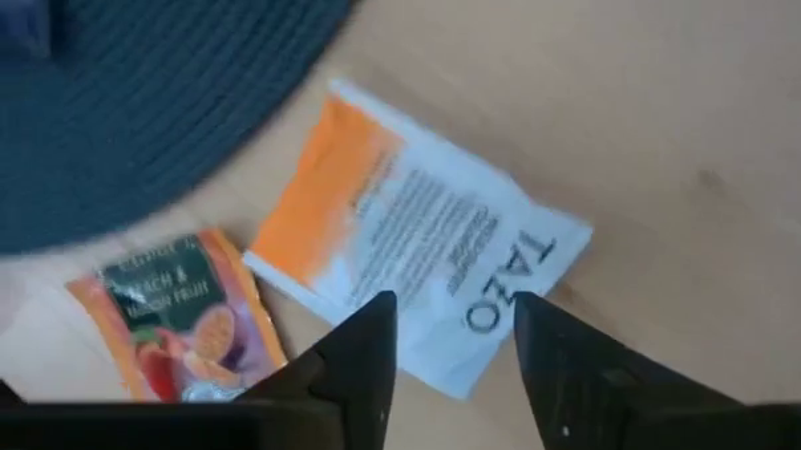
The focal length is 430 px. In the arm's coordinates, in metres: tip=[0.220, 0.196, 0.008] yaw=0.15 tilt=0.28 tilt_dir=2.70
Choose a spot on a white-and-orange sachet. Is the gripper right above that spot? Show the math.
White-and-orange sachet: at (415, 252)
Where the gripper would land: (474, 289)
Error right in the image: about -0.017 m
Error up in the image: about 0.011 m
Image right, in the arm's axes = (cos(yaw), sin(yaw)) = (cos(0.15), sin(0.15)) = (0.989, 0.149)
Image up, in the arm's axes = (-sin(yaw), cos(yaw)) = (-0.149, 0.989)
Move = error right * image right + error up * image up = -0.017 * (0.989, 0.149) + 0.011 * (-0.149, 0.989) = (-0.018, 0.008) m
New position = tip + move = (0.220, 0.196) + (-0.018, 0.008) = (0.202, 0.204) m
Distance to move = sqrt((-0.018)^2 + 0.008^2) = 0.01970 m
Lined up (within 0.02 m)? 0.01970 < 0.02, so yes
